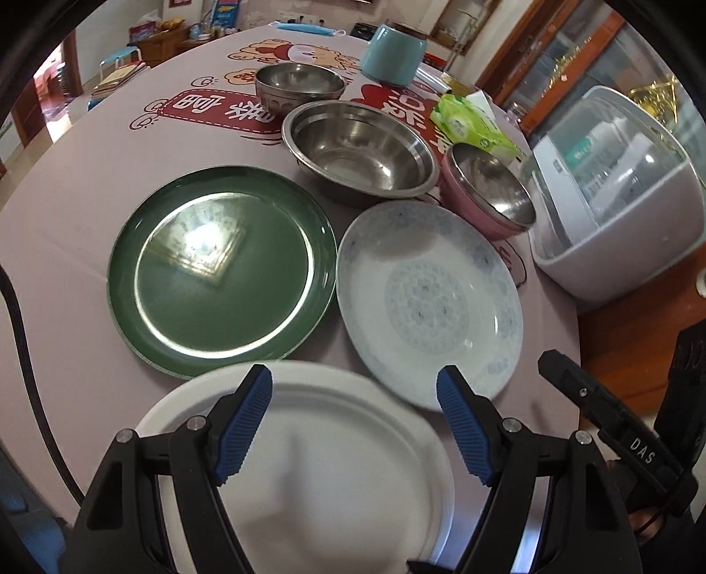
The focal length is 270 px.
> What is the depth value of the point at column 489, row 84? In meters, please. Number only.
0.960
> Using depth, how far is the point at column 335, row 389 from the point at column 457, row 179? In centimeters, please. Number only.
20.1
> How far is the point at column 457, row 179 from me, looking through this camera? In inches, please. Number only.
8.4
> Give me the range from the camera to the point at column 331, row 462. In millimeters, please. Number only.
152
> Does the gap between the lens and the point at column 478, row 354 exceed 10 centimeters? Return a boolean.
True
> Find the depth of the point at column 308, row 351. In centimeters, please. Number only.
18.0
